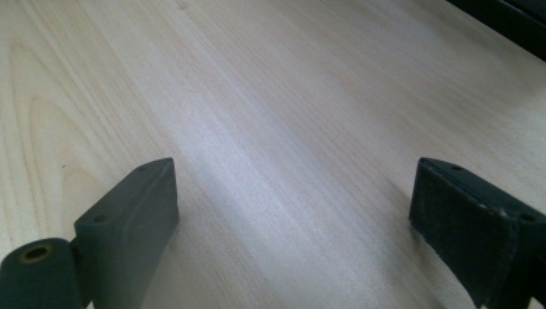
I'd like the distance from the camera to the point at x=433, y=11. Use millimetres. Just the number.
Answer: 156
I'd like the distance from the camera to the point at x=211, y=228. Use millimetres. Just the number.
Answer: 101
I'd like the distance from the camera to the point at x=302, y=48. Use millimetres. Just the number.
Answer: 143
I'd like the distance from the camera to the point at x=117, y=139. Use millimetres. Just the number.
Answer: 118
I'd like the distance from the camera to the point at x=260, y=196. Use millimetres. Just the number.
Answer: 106
